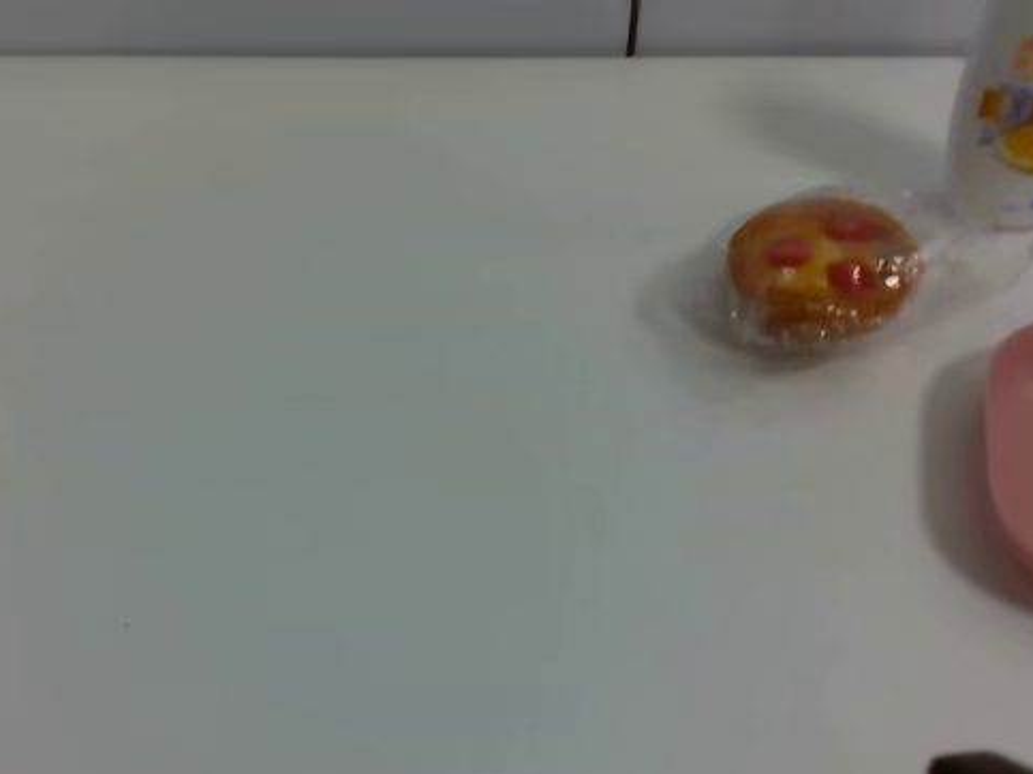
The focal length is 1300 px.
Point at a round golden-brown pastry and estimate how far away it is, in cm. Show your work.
Pixel: (824, 268)
Edges: (737, 300), (907, 235)
Apparent span = sqrt((907 - 737)**2 + (300 - 235)**2) = 182 px
Real span ~ 7.1 cm
Depth = focal length * real span / apparent span = 1300 * 7.1 / 182 = 50.7 cm
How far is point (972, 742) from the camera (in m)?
0.400
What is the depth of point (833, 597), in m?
0.435
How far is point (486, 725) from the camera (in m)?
0.406
